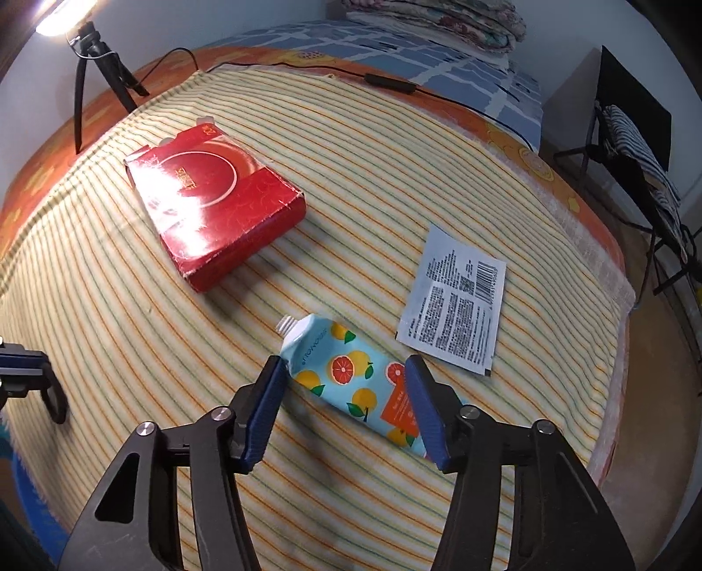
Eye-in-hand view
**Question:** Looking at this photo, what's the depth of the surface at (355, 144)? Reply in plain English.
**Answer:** It's about 187 millimeters away.

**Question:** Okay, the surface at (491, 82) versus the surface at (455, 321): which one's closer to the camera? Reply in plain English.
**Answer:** It's the surface at (455, 321).

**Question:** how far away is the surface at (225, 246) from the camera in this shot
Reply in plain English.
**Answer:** I'd say 120 millimeters.

